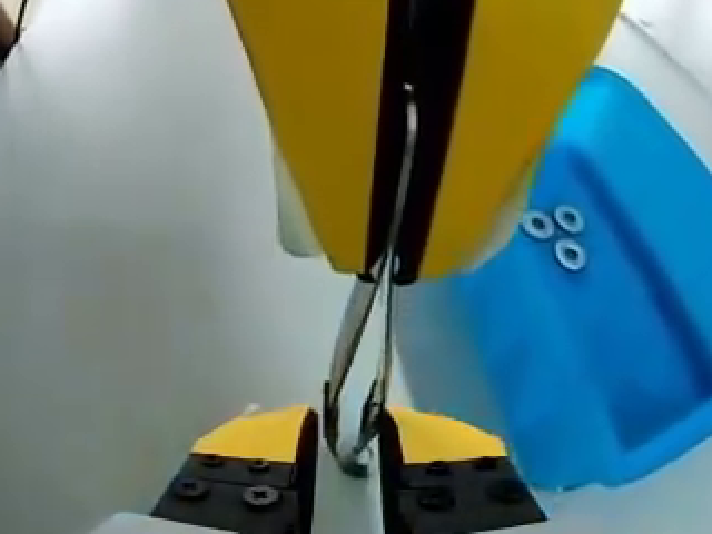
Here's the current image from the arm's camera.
> How far do you reckon pixel (401, 281) is from pixel (639, 72), in inches? Tell me briefly.
14.7 in or so.
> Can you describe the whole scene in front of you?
A pale, smooth surface fills much of the view, with a blue tray on the right that has three small metal rings in it. A yellow object with a dark central strip comes in from the top, and a thin, shiny metal piece runs from it down to the black and yellow jaws at the bottom.
> Is pixel (401, 281) located more distant from the camera compared to pixel (141, 101)?
No.
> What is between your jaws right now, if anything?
A thin, shiny, looped piece of metal is between my jaws.
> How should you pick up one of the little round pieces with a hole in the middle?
Pinch it gently by its outer edges.
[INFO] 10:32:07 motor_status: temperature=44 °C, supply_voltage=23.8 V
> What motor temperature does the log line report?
44 °C
> Taking depth into account, what's the distance between pixel (121, 446) and the blue container @ (706, 321), in inches? Answer in a sentence.
It's about 9.1 in.
> Check: the blue container @ (706, 321) nearer than 10 in to camera?
Yes.
